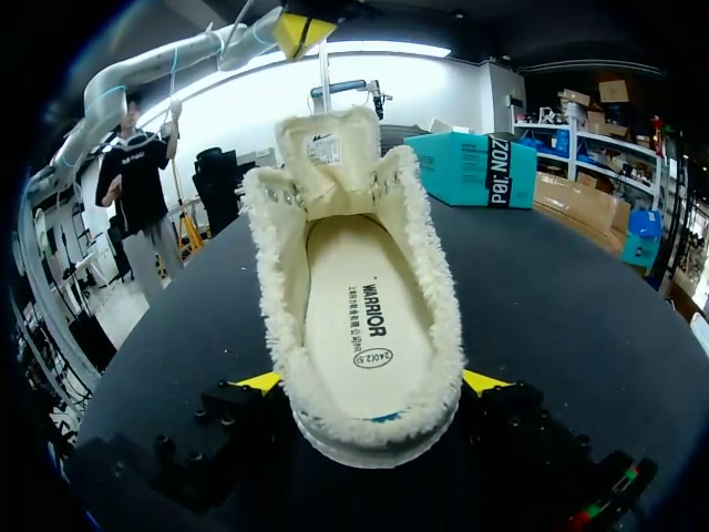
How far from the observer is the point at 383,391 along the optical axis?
0.254ft

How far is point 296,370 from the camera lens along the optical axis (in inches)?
2.78

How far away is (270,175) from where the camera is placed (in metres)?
0.11

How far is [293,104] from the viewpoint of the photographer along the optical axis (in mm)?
2369

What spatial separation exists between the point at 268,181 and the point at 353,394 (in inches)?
4.30

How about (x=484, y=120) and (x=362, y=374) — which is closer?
(x=362, y=374)

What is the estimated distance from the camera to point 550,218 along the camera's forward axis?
378mm

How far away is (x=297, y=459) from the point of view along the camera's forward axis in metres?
0.08

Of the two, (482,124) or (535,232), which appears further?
(482,124)

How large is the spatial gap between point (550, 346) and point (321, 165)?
0.21 meters

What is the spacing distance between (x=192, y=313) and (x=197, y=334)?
0.125 feet

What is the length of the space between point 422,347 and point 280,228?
8.2 cm

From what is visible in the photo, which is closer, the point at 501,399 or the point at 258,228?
the point at 501,399

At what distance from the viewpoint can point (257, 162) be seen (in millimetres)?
2663

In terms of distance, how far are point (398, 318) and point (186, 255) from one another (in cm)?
334.0

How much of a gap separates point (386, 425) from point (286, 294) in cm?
6.2

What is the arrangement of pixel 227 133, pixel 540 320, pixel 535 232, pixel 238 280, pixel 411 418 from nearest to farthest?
pixel 411 418 < pixel 540 320 < pixel 238 280 < pixel 535 232 < pixel 227 133

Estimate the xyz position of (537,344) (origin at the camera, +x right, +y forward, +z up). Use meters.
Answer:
(0.114, 0.123, -0.042)

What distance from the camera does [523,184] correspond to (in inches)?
15.33

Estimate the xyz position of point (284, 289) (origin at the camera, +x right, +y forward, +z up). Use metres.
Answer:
(-0.034, 0.089, -0.003)

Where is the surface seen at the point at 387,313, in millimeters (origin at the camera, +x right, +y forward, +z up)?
(8, 107, -14)

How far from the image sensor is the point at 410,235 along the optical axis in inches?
3.91

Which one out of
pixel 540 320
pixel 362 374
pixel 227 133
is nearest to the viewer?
pixel 362 374
